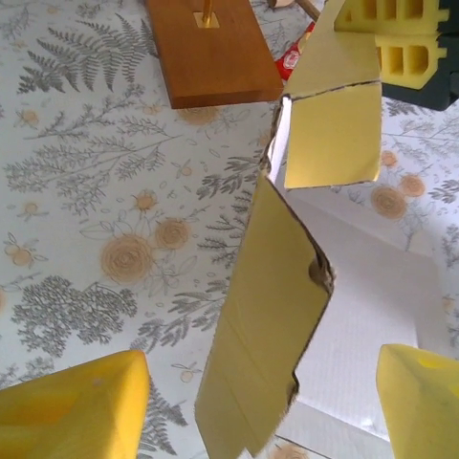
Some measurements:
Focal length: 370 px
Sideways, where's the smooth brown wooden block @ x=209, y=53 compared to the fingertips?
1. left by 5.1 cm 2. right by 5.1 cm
1. left by 5.1 cm

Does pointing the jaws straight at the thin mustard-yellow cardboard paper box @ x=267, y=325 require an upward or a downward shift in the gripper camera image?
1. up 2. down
1. up

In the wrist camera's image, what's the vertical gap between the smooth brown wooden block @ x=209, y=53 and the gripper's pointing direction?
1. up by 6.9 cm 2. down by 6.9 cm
1. up by 6.9 cm

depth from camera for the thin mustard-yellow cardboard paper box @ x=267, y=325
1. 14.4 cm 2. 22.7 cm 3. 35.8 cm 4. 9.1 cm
4. 9.1 cm

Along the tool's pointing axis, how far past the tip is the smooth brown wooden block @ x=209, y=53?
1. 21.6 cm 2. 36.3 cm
2. 36.3 cm

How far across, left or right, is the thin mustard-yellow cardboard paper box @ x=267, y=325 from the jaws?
right by 0.1 cm

